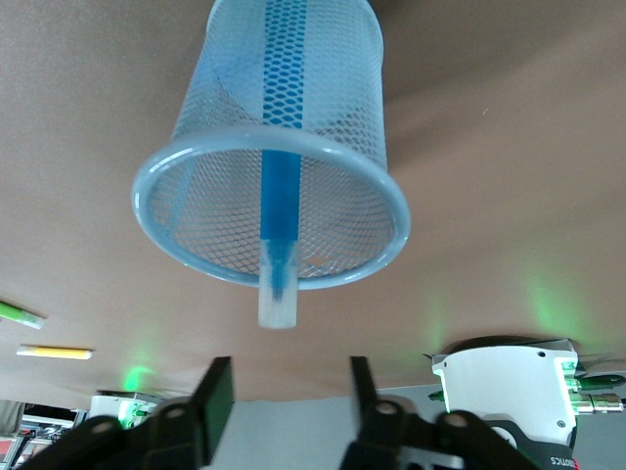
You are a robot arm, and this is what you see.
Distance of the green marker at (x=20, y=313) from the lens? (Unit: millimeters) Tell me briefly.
499 millimeters.

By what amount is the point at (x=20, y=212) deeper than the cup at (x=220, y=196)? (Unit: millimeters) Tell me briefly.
It's 140 millimeters deeper.

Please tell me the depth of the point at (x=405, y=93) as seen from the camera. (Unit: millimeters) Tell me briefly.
Its depth is about 188 millimeters.

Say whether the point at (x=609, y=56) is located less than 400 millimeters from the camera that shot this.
yes

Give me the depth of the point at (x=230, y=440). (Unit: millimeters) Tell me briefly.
Depth: 1043 millimeters.

